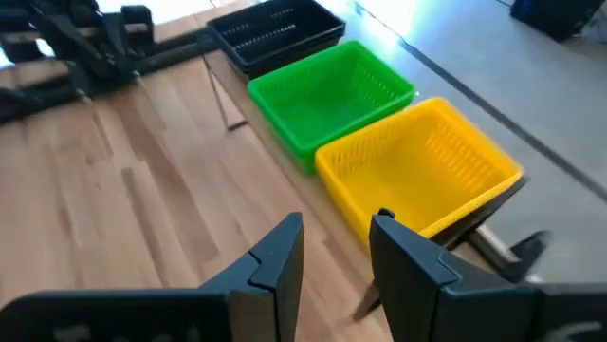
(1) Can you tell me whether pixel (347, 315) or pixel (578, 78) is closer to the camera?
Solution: pixel (347, 315)
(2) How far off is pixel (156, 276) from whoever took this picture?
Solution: 430 mm from the camera.
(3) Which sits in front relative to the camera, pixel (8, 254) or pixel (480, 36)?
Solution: It looks like pixel (8, 254) is nearer.
